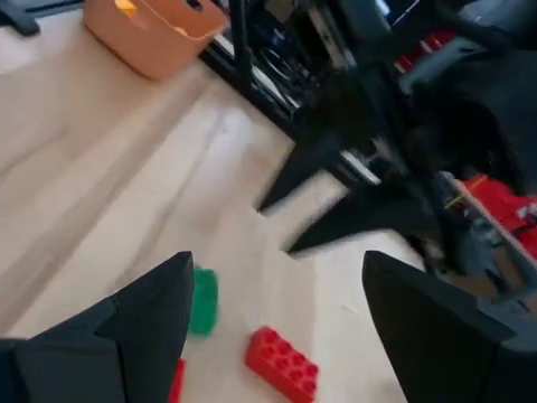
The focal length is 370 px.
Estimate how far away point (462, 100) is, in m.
0.167
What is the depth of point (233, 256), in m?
0.366
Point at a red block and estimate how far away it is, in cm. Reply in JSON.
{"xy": [281, 365], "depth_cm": 29.2}
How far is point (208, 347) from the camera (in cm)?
28.1
